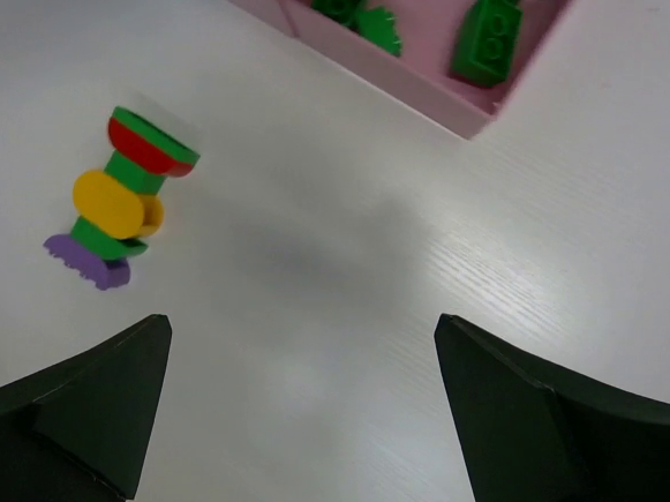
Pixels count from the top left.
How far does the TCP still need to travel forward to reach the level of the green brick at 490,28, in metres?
The green brick at 490,28 is 0.218 m ahead.
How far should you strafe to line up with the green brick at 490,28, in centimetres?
12.0 cm to the right.
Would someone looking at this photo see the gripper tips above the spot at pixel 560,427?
Yes.
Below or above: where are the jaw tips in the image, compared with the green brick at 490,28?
In the image, the jaw tips are below the green brick at 490,28.
